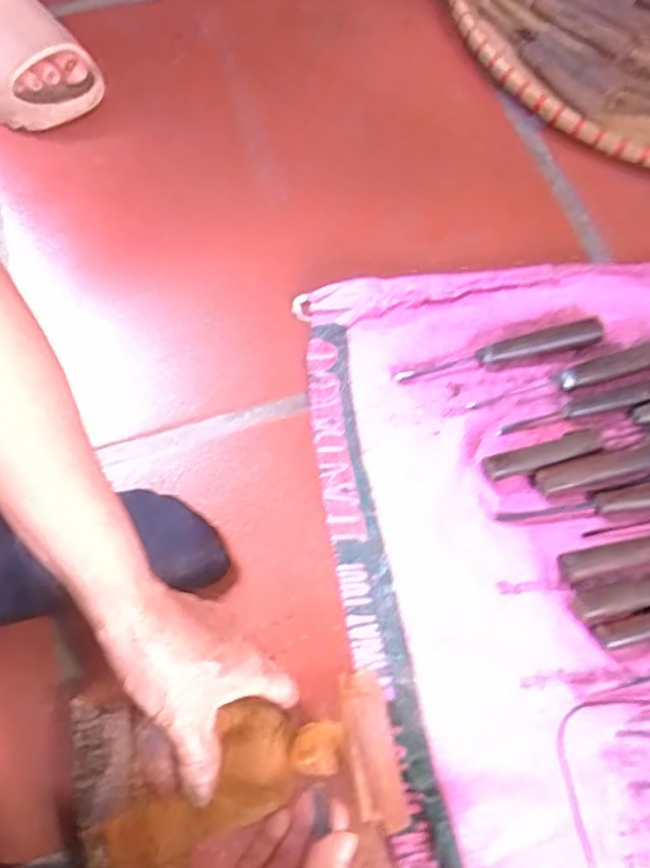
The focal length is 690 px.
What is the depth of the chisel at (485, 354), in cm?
56.6
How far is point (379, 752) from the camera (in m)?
0.38
